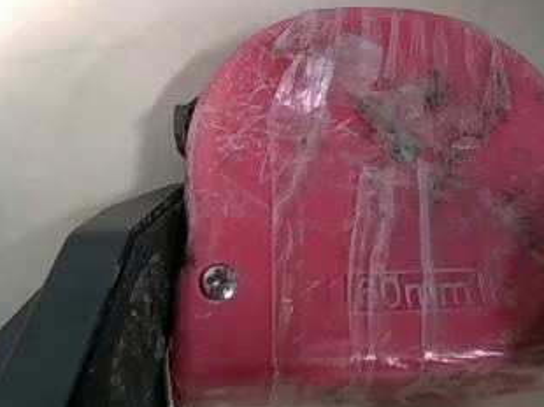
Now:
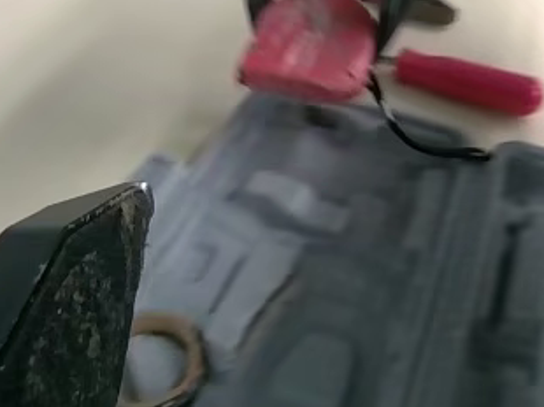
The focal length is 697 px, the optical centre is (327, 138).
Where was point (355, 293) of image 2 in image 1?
out of view
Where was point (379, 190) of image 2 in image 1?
out of view
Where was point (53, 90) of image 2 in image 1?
out of view
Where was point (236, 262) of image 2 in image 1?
out of view
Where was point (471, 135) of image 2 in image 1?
out of view
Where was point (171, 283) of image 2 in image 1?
out of view
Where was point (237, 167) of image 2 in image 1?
out of view
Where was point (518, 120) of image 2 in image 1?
out of view
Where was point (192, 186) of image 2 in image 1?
out of view
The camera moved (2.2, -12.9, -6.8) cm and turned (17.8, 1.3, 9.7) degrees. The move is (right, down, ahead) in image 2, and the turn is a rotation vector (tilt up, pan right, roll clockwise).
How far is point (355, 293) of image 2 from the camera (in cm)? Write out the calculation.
Same point in image 1: out of view, so can't triangulate
Depth ≈ 27.4 cm
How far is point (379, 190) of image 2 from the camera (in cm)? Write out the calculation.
Same point in image 1: out of view, so can't triangulate
Depth ≈ 31.8 cm
